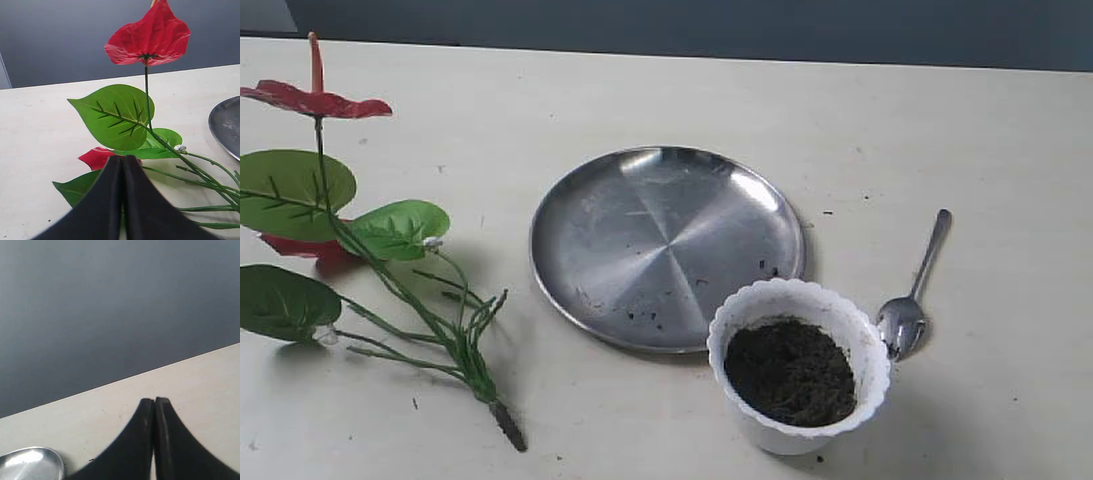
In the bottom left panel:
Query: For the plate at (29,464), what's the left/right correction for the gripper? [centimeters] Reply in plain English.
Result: The off-center distance of the plate at (29,464) from the gripper centerline is 22.2 centimeters left.
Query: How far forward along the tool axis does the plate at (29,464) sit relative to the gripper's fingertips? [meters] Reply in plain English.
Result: The plate at (29,464) lies ahead of the gripper tips, along the gripper axis, by 0.244 meters.
